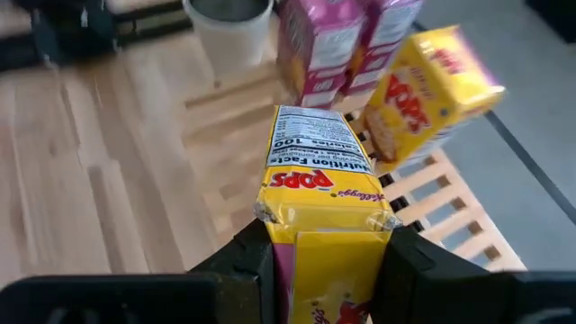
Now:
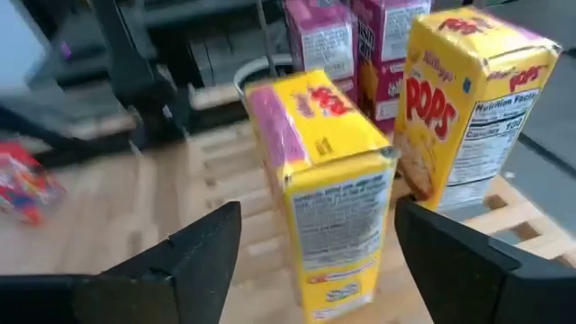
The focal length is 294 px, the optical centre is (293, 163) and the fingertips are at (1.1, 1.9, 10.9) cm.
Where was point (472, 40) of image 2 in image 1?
[455, 82]
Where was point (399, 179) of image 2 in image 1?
[366, 141]
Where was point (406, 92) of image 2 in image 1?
[388, 83]
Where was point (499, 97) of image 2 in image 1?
[461, 121]
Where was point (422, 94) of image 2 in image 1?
[402, 92]
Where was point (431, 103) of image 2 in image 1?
[409, 103]
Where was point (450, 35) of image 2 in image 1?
[439, 68]
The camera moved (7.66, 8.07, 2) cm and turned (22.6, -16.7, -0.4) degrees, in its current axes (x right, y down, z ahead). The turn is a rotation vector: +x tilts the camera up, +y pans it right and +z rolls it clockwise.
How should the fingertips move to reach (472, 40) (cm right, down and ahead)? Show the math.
In image 1: (455, 82)
Lens distortion: small
Without the rotation = (455, 82) rotated by (-22.6, 16.7, 0.4) degrees = (584, 198)
Shift in y = 198 - 40 = 158 px
Pixels from centre = 198 - 163 = 35 px
Depth = (focal length * move down - pixels from centre * move ahead) / shift = (294 * 8.07 - 35 * 2) / 158 = (2372.58 - 70) / 158 = 2302.58 / 158 = 14.6 cm
Right of the camera = (x - centre x) * depth / focal length = (472 - 293) * 14.6 / 294 = 8.9 cm
Down from the camera = (y - centre y) * depth / focal length = (40 - 163) * 14.6 / 294 = -6.1 cm
Offset = (right, down, depth) - fingertips = (8.9, -6.1, 14.6) - (1.1, 1.9, 10.9) = (7.8, -8.0, 3.7) cm
Between the fingers? no
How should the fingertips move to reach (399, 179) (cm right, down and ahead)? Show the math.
In image 1: (366, 141)
Lens distortion: small
Without the rotation = (366, 141) rotated by (-22.6, 16.7, 0.4) degrees = (475, 267)
Shift in y = 267 - 179 = 88 px
Pixels from centre = 267 - 163 = 104 px
Depth = (focal length * move down - pixels from centre * move ahead) / shift = (294 * 8.07 - 104 * 2) / 88 = (2372.58 - 208) / 88 = 2164.58 / 88 = 24.6 cm
Right of the camera = (x - centre x) * depth / focal length = (399 - 293) * 24.6 / 294 = 8.9 cm
Down from the camera = (y - centre y) * depth / focal length = (179 - 163) * 24.6 / 294 = 1.3 cm
Offset = (right, down, depth) - fingertips = (8.9, 1.3, 24.6) - (1.1, 1.9, 10.9) = (7.8, -0.6, 13.7) cm
Between the fingers? no
